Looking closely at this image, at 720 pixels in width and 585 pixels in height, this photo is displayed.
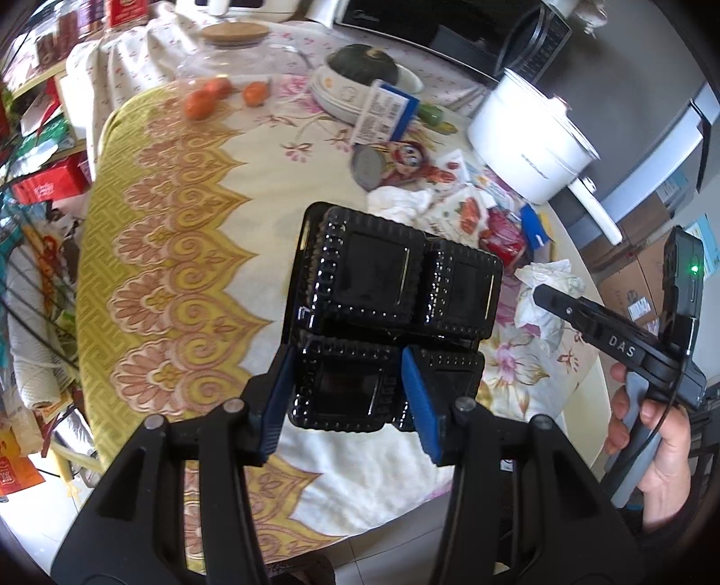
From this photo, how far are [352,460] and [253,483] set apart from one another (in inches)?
2.89

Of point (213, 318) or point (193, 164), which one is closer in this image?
point (213, 318)

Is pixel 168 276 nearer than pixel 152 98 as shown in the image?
Yes

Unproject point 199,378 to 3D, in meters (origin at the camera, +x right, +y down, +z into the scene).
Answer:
(-0.104, 0.067, 0.166)

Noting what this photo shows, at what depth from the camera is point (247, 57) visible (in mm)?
315

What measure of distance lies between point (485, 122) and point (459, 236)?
28.2cm

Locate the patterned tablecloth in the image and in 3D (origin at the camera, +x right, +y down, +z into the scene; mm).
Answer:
(180,278), at (-133, -4, 191)

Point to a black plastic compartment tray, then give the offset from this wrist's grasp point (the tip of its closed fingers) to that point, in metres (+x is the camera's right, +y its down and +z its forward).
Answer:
(395, 278), offset (0.020, -0.037, -0.016)

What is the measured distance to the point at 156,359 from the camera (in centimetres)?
15.9

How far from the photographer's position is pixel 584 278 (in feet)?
1.305

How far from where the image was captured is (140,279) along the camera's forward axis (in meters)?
0.178

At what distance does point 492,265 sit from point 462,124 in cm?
51.4

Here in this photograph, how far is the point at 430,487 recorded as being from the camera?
17.7 cm

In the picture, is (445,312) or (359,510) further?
(359,510)

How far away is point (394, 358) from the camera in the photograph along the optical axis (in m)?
0.117

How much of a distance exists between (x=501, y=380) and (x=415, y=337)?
7.25 inches

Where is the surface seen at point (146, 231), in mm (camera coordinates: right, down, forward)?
(-179, -46, 195)

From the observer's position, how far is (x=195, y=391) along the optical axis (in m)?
0.161

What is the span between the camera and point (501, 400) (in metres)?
0.232
